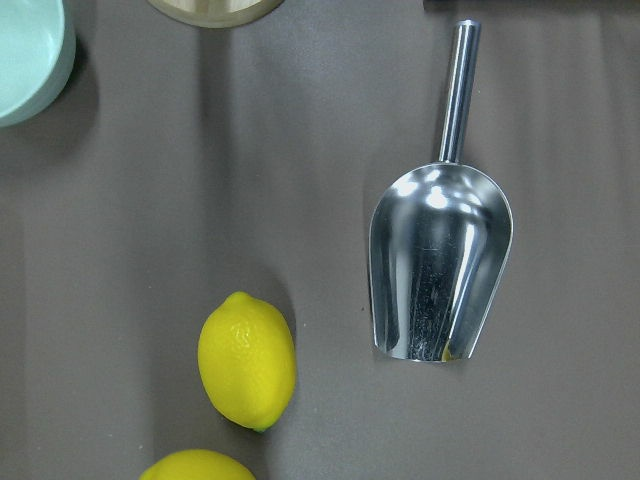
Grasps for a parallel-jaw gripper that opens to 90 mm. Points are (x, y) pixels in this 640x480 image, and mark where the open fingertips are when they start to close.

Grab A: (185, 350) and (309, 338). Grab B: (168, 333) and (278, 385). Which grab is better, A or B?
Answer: A

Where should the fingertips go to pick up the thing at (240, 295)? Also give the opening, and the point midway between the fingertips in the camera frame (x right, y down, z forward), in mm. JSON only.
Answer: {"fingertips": [[197, 320], [303, 393]], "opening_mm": 90, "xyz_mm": [-49, 82, 321]}

